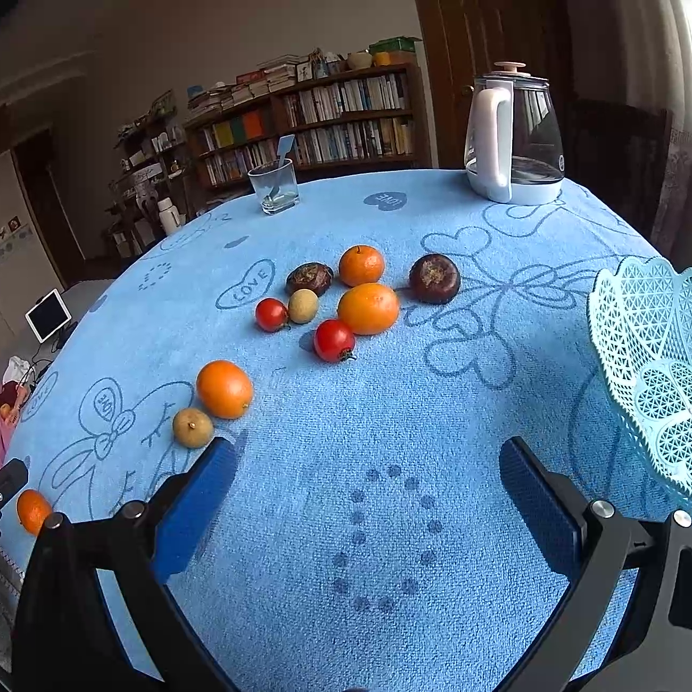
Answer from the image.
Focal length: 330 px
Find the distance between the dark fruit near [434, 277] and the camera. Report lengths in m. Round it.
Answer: 0.25 meters
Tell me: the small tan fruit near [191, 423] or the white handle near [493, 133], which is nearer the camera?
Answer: the small tan fruit
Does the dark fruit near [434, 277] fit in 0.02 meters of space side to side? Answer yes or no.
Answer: no
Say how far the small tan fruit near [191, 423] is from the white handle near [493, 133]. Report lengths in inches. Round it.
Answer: 16 inches
